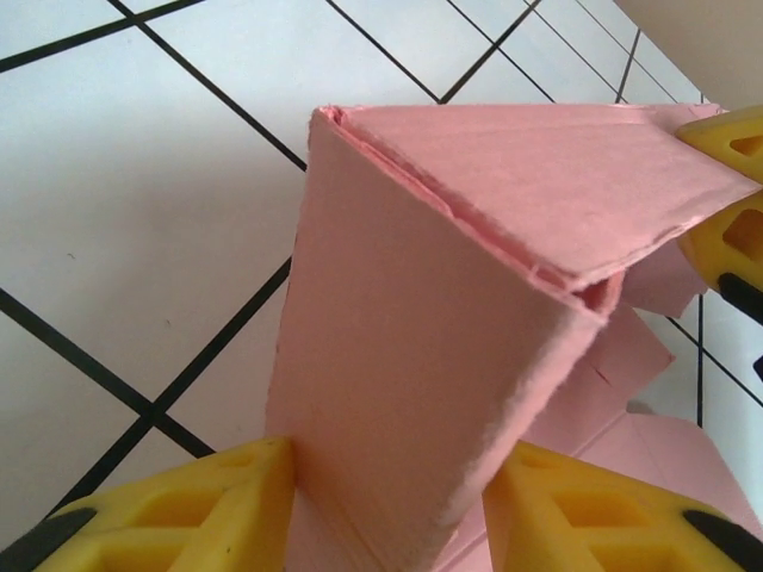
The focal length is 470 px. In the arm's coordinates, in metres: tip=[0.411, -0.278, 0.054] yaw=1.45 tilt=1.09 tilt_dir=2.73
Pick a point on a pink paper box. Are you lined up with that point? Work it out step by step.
Pink paper box: at (470, 237)
Going straight down, the gripper lands at: (306, 491)
Gap right in the picture: about -0.021 m (measured in the arm's xy plane; from this camera angle, the point appears right of the landing spot)
Gap up in the picture: about 0.009 m
Picture right, in the arm's axes = (cos(yaw), sin(yaw)) = (cos(1.45), sin(1.45)) = (0.121, 0.993)
Picture up, in the arm's axes = (-sin(yaw), cos(yaw)) = (-0.993, 0.121)
Move = gap right * picture right + gap up * picture up = -0.021 * (0.121, 0.993) + 0.009 * (-0.993, 0.121) = (-0.011, -0.020) m
Target = tip + move = (0.411, -0.278) + (-0.011, -0.020) = (0.400, -0.298) m
Length of the move = sqrt((-0.011)^2 + (-0.020)^2) = 0.023 m
Lined up (within 0.02 m)? 0.023 >= 0.02, so no
